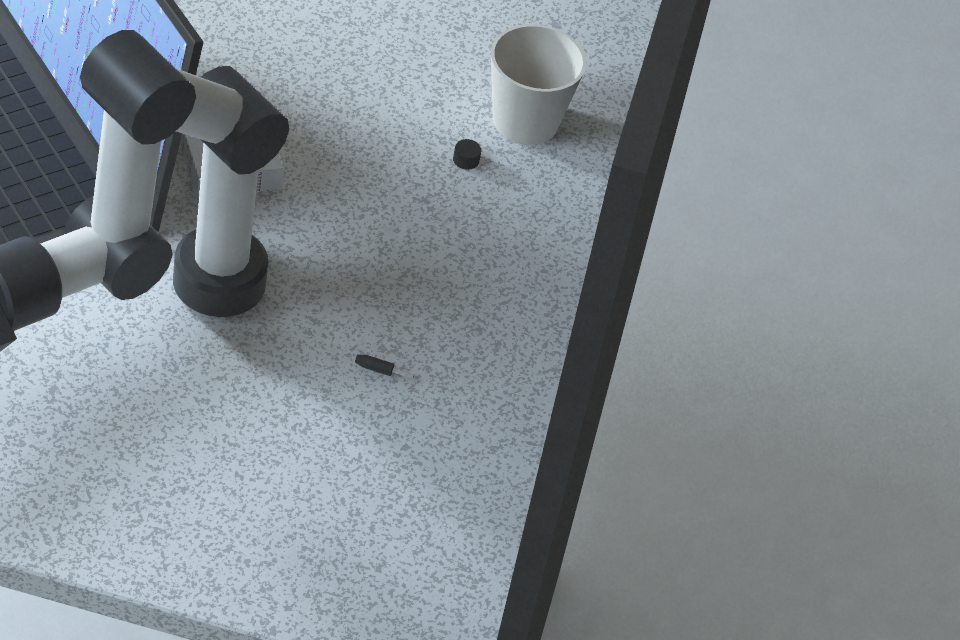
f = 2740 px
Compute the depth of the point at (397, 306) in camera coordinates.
The point at (397, 306) appears at a camera distance of 2.20 m.
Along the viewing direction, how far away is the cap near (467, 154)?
The camera depth at the cap near (467, 154) is 2.30 m.
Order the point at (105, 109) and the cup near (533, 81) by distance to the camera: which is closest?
In this photo, of the point at (105, 109) and the cup near (533, 81), the one closer to the camera is the point at (105, 109).
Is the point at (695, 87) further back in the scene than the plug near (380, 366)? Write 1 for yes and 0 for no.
1
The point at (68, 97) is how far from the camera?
The picture puts the point at (68, 97) at a depth of 2.28 m.
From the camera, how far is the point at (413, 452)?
The estimated depth of the point at (413, 452) from the camera is 2.11 m.
